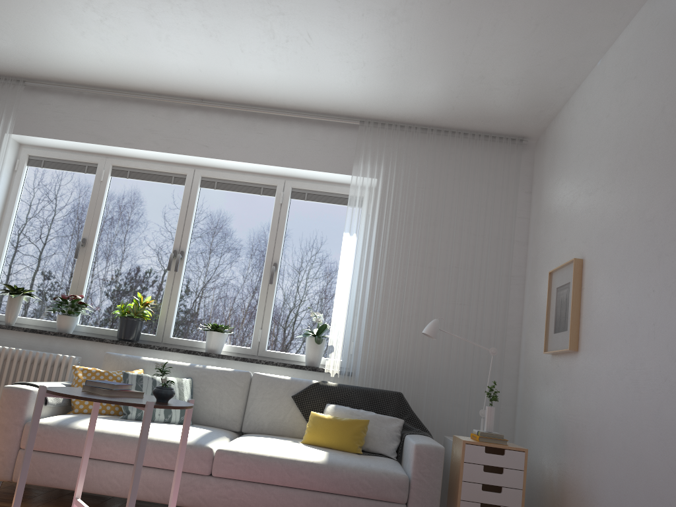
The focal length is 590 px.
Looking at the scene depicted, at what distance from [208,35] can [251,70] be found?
0.45m

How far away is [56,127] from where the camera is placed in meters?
4.73

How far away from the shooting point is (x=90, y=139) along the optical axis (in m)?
4.70

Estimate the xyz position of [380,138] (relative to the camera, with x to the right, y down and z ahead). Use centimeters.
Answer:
(33, -98, 458)

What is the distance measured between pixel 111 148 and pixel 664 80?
3912 mm

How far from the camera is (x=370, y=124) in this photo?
4588mm

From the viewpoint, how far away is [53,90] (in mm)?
4794

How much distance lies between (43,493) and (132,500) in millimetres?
1552

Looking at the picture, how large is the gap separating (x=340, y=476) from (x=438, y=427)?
1288 millimetres

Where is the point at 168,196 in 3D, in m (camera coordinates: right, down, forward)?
(-1.41, -0.56, 4.87)

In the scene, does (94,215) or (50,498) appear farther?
(94,215)

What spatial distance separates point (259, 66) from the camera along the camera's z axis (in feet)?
13.3

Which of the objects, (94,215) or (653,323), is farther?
(94,215)

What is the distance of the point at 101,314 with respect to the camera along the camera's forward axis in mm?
4681

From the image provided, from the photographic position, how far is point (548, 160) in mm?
4236

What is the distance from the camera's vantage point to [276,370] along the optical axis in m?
4.32

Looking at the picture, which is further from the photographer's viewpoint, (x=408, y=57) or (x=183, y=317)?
(x=183, y=317)

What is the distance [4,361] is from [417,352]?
2.96 meters

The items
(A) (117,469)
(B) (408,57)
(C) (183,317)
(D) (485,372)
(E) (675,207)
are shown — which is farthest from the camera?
(C) (183,317)

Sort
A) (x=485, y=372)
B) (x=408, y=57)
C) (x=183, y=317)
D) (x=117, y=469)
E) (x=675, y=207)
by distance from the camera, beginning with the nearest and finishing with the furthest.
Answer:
(x=675, y=207) → (x=117, y=469) → (x=408, y=57) → (x=485, y=372) → (x=183, y=317)

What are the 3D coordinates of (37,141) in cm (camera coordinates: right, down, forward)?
(-248, -101, 482)

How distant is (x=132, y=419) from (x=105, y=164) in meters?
2.35

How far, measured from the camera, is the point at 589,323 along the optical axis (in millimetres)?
3110
